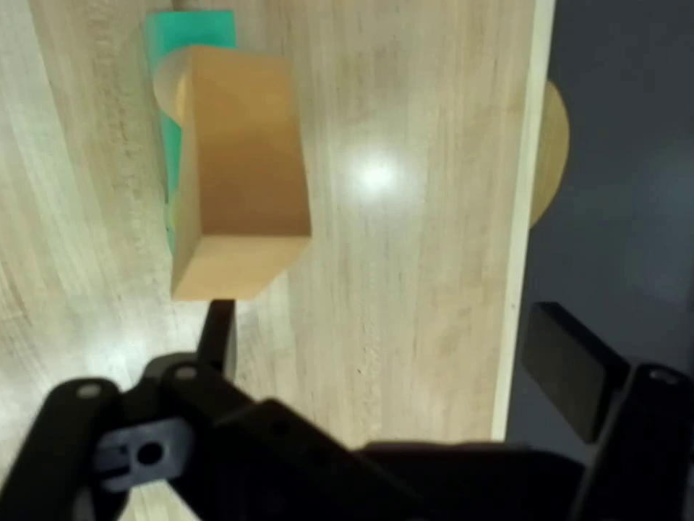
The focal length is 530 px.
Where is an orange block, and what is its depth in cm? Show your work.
Pixel: (225, 91)
Opposite edges: (224, 48), (244, 298)
Span in pixels = √((244 − 224)² + (298 − 48)²) = 251 px
Physical span ≈ 9.1 cm
Depth = focal length × physical span / span in pixels = 530 × 9.1 / 251 = 19.2 cm
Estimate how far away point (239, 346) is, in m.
0.434
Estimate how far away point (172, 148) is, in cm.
28.2
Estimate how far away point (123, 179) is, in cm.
35.0
